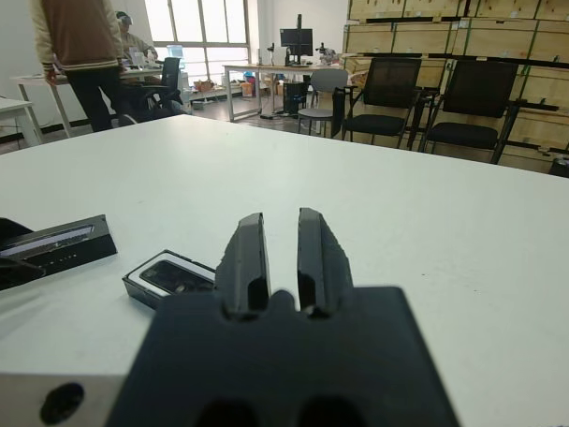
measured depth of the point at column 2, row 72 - 8.8 feet
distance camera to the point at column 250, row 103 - 14.0 feet
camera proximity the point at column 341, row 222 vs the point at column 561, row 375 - the point at column 561, row 375
